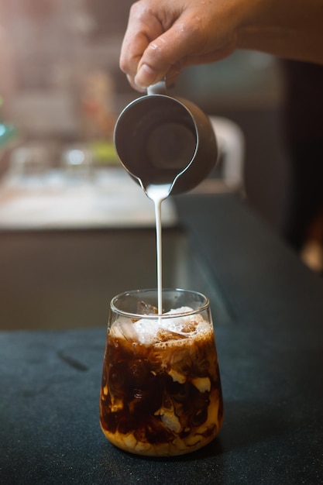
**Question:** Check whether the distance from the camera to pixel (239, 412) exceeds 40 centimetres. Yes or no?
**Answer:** yes

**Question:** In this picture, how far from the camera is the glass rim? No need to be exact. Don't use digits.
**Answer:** sixty-seven centimetres

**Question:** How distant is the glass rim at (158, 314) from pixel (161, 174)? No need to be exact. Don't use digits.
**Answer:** fifteen centimetres

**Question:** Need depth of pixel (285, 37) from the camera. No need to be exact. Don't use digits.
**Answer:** eighty-four centimetres

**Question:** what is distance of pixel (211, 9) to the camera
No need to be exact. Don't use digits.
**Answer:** seventy-five centimetres

